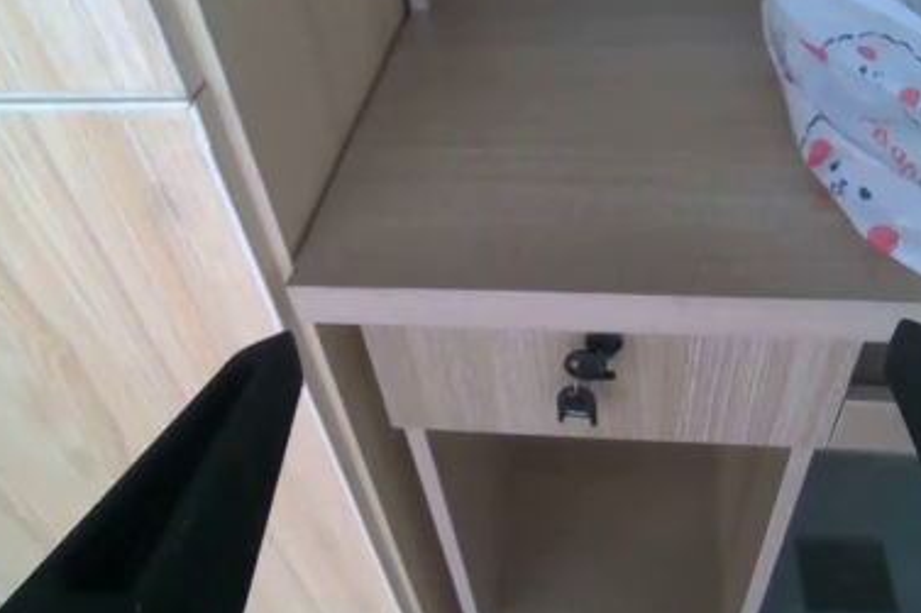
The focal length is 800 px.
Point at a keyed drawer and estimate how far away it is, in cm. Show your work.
Pixel: (702, 389)
Opposite edges: (380, 381), (844, 393)
Size in the image = √((844 - 380)² + (393 - 381)²) = 464 px
Physical size ≈ 28.8 cm
Depth = focal length · physical size / size in the image = 800 · 28.8 / 464 = 49.7 cm
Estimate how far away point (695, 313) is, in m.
0.430
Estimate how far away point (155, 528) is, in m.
0.094
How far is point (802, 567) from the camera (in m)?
1.075
